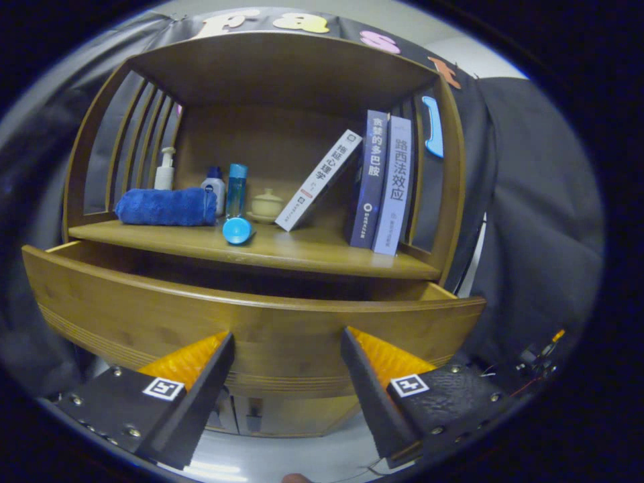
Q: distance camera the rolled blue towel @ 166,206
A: It's 27.3 centimetres away.
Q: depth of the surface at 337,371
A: It's about 15.3 centimetres away.
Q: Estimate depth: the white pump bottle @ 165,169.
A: Somewhere near 38.8 centimetres.
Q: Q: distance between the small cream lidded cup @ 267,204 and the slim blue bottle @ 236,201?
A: Looks like 8.5 centimetres.
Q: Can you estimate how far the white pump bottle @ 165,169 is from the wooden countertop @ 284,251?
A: Approximately 39.9 centimetres.
